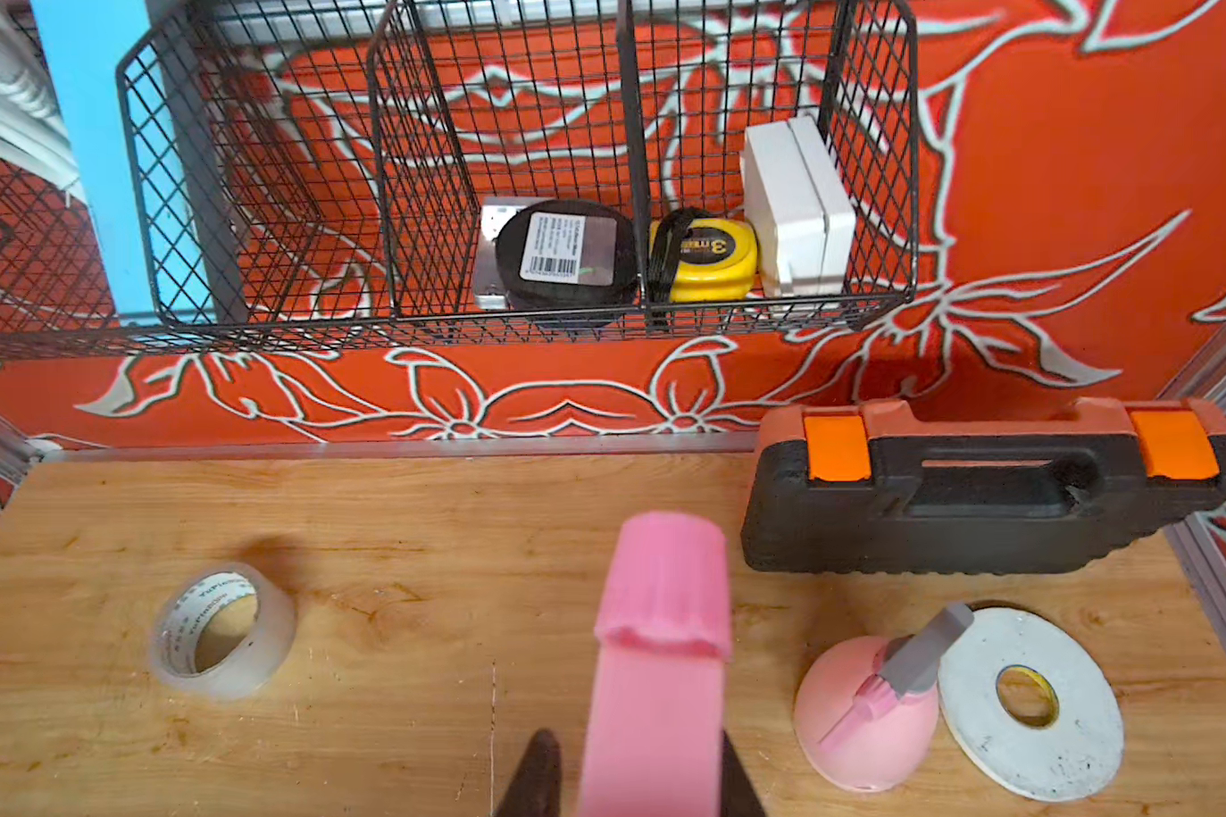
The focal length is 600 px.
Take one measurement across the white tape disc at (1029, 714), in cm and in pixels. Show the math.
Actual size ~ 12.1 cm
Edges: (988, 774), (1078, 644)
Apparent size = sqrt((1078 - 988)**2 + (774 - 644)**2) = 158 px
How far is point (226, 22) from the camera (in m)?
0.31
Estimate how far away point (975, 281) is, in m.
0.47
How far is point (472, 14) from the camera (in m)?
0.30
